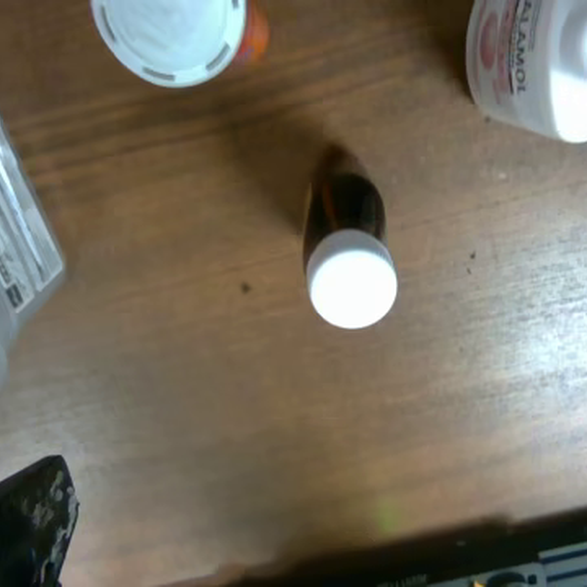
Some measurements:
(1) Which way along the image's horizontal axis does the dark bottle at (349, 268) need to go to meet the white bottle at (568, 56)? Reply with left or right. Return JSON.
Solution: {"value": "right"}
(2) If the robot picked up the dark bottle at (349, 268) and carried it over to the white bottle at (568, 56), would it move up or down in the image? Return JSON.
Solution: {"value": "up"}
